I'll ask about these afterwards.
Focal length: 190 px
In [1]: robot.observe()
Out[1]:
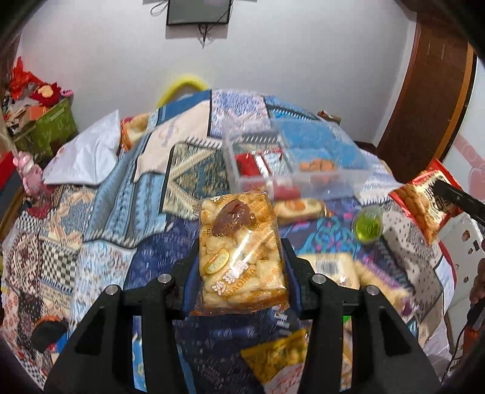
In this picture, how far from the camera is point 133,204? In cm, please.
29.0 centimetres

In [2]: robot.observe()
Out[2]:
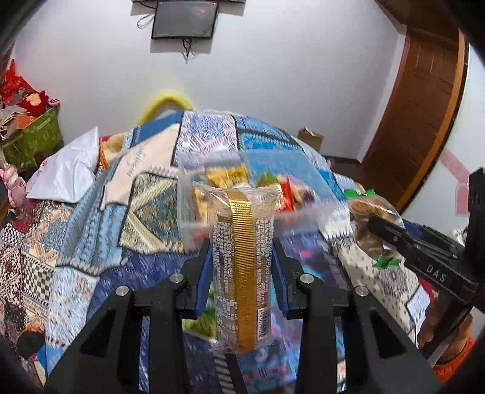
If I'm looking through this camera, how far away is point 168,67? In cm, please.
95.2 centimetres

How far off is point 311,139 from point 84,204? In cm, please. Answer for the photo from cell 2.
138.3 centimetres

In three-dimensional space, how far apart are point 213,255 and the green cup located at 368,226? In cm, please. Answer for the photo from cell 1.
25.4 centimetres

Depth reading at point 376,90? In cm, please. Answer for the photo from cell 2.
136.1 centimetres

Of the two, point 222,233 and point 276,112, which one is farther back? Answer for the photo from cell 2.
point 276,112

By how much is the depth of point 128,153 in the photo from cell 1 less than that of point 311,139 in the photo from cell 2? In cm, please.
88.0 centimetres

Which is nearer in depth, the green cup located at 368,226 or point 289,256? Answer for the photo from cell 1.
point 289,256

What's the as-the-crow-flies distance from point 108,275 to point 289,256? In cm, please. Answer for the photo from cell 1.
25.2 centimetres

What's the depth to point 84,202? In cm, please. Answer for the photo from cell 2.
31.6 centimetres

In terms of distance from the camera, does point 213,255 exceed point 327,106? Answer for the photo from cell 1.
no

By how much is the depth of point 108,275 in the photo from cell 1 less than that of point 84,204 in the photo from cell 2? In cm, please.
11.7 centimetres

